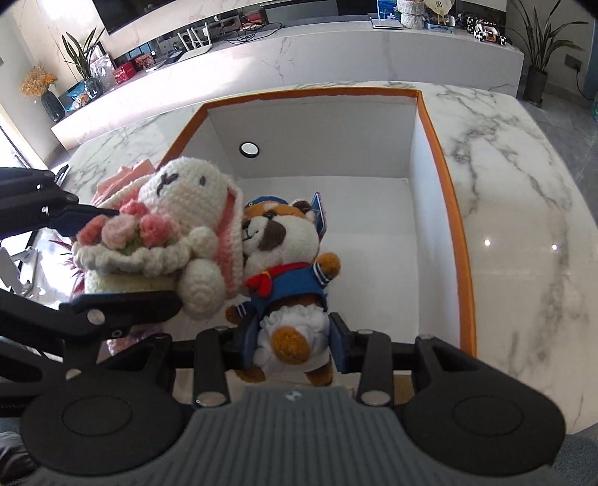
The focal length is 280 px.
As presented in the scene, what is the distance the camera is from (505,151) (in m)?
0.296

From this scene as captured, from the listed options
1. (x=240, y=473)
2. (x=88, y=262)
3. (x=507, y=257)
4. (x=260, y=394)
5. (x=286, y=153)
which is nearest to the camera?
(x=240, y=473)

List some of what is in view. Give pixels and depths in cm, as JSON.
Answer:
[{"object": "box", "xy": [441, 180], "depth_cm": 15.5}, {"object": "bear", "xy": [284, 254], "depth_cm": 13.9}, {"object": "marble worktop", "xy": [523, 209], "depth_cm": 24.4}]

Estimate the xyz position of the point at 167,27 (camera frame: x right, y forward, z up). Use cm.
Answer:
(-78.8, 119.0, 139.8)

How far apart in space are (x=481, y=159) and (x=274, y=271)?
1.077ft

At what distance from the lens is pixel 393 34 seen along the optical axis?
0.947 meters

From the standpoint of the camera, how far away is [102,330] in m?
0.083

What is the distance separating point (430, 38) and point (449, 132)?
3.576ft

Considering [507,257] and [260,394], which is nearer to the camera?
[260,394]

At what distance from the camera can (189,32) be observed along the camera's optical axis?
1.186m

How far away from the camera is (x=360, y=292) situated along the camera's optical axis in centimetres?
23.6

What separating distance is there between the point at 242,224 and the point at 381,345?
10.3 centimetres

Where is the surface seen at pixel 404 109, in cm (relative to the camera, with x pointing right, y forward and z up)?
(10.1, 21.7, 12.9)

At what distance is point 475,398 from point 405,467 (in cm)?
2.8

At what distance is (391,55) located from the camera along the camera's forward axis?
3.441 ft

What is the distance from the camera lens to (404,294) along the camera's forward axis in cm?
22.5

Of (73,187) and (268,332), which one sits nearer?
(268,332)

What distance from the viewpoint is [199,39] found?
3.993ft
